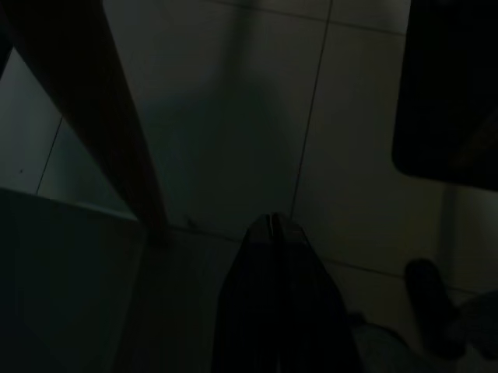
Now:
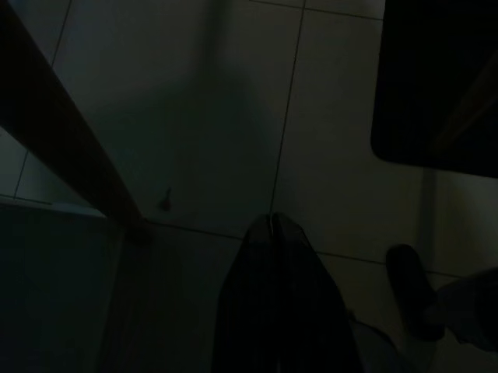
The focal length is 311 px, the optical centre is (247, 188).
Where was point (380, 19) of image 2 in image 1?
[403, 35]
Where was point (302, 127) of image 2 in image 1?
[324, 137]
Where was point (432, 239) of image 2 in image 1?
[452, 255]
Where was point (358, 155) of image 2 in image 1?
[379, 167]
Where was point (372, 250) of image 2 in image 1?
[391, 263]
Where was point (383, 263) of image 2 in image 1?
[402, 276]
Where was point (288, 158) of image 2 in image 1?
[309, 168]
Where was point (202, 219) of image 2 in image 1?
[222, 224]
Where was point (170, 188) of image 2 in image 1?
[190, 192]
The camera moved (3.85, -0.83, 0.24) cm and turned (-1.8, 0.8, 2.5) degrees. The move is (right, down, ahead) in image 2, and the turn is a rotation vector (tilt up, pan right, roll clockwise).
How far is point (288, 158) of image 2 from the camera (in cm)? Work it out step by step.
Match in image 1: (309, 168)
Lens distortion: small
Without the rotation = (309, 168) rotated by (1.8, -0.8, -2.5) degrees = (304, 156)
Shift in x = 304 - 288 = 16 px
Pixels from centre = 304 - 247 = 57 px
Depth = (focal length * move right - pixels from centre * move ahead) / shift = (311 * 3.85 - 57 * 0.24) / 16 = (1197.35 - 13.68) / 16 = 1183.67 / 16 = 74.0 cm
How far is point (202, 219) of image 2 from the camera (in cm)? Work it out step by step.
Match in image 1: (222, 224)
Lens distortion: small
Without the rotation = (222, 224) rotated by (1.8, -0.8, -2.5) degrees = (219, 215)
Shift in x = 219 - 202 = 17 px
Pixels from centre = 219 - 247 = -28 px
Depth = (focal length * move right - pixels from centre * move ahead) / shift = (311 * 3.85 - (-28) * 0.24) / 17 = (1197.35 - (-6.72)) / 17 = 1204.07 / 17 = 70.8 cm
